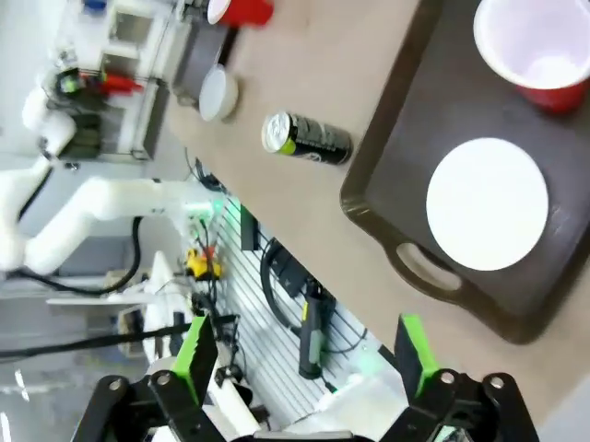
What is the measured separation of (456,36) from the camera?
29.6 centimetres

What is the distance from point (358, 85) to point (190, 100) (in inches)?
21.55

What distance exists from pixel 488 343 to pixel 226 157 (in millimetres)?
594

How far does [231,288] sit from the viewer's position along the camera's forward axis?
97.3 centimetres

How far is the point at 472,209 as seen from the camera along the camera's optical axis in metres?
0.242

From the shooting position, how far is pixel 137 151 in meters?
3.116

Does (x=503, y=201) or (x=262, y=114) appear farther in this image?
(x=262, y=114)

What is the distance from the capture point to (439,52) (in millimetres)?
316

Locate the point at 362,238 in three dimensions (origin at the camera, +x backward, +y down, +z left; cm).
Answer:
(-42.5, 0.9, -9.4)

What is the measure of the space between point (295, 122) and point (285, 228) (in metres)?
0.219

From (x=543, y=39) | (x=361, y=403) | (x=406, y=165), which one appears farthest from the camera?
(x=361, y=403)

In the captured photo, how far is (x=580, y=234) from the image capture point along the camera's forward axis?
213mm

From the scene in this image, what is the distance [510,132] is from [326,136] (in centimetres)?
21.1

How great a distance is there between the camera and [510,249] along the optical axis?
0.728 feet

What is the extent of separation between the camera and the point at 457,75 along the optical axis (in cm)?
30.4

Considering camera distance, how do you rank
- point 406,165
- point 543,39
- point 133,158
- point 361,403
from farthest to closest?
1. point 133,158
2. point 361,403
3. point 406,165
4. point 543,39

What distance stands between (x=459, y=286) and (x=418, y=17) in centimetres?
30.9

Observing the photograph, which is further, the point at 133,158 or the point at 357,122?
the point at 133,158

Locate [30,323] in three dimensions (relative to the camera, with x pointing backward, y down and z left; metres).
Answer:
(-2.448, 0.883, 2.474)

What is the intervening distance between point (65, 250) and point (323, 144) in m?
1.008

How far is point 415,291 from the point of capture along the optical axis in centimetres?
36.5

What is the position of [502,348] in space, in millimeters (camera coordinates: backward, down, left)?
(-278, 118, -215)

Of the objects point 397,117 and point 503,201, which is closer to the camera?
point 503,201
